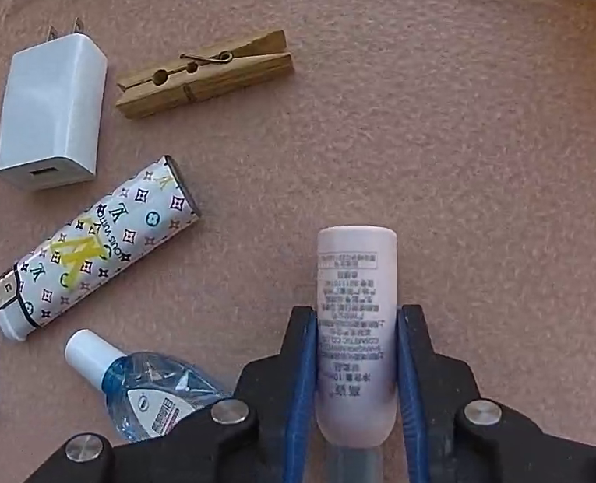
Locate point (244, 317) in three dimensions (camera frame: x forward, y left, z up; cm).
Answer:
(13.8, 1.6, -2.2)

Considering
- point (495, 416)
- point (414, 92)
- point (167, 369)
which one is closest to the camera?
point (495, 416)

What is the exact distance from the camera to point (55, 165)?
0.14m

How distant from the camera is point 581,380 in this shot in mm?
119

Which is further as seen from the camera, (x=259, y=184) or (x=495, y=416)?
(x=259, y=184)

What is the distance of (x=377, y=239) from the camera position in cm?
11.4

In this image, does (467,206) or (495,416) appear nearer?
(495,416)

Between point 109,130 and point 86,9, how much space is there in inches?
2.58

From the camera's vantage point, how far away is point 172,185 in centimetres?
13.8

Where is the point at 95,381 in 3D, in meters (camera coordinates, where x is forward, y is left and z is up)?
(0.129, 0.060, -0.042)

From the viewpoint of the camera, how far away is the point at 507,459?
6.6 cm

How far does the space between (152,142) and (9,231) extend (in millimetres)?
67

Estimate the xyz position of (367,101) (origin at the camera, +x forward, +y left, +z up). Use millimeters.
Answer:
(146, -21, 44)

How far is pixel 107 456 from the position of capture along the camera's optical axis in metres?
0.07

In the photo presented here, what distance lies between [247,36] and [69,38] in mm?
64

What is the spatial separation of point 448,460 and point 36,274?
0.13 metres

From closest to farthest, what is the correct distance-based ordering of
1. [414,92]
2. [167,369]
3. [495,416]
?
[495,416] < [167,369] < [414,92]

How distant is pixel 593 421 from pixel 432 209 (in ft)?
0.27

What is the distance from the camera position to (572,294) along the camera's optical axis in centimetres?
12.4

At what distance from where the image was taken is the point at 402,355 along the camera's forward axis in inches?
4.20

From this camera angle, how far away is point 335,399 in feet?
0.36

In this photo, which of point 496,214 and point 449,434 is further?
point 496,214

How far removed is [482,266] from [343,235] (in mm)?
45
